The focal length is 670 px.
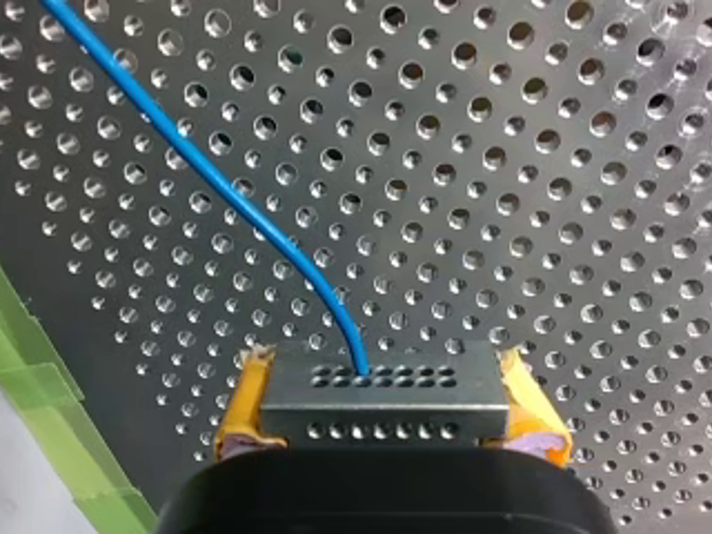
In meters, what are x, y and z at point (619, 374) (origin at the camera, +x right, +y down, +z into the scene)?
(0.119, 0.049, 0.300)

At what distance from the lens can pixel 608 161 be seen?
0.253m

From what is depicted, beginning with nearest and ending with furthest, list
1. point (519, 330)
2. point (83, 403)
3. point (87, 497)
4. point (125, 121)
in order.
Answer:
point (125, 121), point (519, 330), point (83, 403), point (87, 497)

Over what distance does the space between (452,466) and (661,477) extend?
0.955ft

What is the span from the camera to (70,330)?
0.325m

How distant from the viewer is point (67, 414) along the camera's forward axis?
0.354 metres

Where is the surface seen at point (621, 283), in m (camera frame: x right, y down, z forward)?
(0.111, 0.007, 0.277)

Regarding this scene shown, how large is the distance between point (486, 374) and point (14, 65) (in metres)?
0.234

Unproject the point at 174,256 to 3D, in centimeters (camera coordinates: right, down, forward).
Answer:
(-8.0, -0.4, 29.8)

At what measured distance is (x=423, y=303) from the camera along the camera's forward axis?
11.56 inches

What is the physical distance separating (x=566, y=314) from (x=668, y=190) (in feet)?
0.216

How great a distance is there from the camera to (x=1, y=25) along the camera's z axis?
0.842 feet

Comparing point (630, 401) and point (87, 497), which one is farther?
point (87, 497)

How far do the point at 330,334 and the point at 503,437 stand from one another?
201 mm

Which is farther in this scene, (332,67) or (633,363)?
(633,363)

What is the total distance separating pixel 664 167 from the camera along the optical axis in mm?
252

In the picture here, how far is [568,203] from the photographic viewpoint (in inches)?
10.36

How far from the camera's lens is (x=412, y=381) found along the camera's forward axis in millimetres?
114

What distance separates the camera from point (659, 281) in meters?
0.276

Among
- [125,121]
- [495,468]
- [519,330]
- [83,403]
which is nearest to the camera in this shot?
[495,468]

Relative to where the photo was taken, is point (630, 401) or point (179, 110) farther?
point (630, 401)

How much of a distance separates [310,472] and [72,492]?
356 millimetres

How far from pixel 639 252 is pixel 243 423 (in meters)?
0.210
